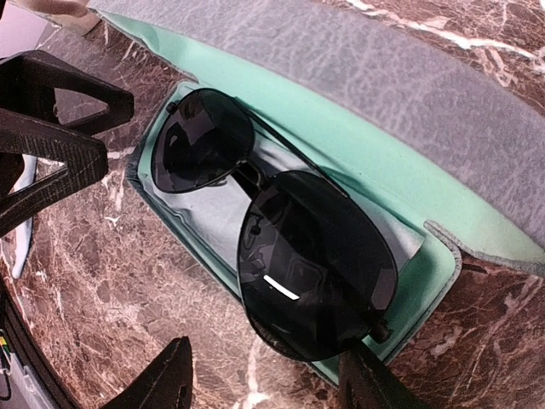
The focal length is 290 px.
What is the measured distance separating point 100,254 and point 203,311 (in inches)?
3.79

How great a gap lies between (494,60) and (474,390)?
14.4cm

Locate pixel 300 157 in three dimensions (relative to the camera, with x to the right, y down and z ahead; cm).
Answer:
(1.4, -1.8, 11.0)

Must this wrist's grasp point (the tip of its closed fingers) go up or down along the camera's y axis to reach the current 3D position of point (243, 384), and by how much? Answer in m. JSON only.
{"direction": "down", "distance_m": 0.036}

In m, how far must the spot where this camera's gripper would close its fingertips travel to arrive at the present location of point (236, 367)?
0.046

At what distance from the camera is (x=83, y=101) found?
228 mm

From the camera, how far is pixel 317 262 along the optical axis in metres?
0.086

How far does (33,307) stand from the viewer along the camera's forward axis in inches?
9.11

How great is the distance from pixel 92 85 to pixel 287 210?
12.0 cm

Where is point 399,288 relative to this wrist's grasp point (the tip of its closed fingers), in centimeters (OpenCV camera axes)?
(4.8, -2.2, 0.0)

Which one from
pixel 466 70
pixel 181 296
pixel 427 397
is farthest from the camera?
pixel 181 296

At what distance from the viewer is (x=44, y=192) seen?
9.9 cm

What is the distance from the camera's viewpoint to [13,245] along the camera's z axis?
0.901 ft

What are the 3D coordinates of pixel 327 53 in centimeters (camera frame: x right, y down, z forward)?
(0.9, -2.3, 3.9)

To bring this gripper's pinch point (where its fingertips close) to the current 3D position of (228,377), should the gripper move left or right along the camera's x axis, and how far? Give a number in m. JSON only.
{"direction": "left", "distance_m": 0.018}

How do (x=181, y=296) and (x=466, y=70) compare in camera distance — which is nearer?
(x=466, y=70)

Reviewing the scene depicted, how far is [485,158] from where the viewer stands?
1.15 inches

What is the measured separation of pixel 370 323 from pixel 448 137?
67 millimetres

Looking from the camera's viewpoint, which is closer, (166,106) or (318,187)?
(318,187)

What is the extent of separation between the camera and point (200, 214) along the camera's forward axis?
0.141m

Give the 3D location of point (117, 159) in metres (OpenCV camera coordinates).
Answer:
(-0.104, -0.032, 0.187)

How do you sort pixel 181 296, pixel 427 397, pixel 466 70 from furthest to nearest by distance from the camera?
pixel 181 296
pixel 427 397
pixel 466 70

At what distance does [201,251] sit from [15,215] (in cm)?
8.8

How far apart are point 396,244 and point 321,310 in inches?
1.29

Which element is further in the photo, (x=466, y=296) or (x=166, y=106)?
(x=166, y=106)

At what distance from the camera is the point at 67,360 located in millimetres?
193

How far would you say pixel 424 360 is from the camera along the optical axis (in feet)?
0.307
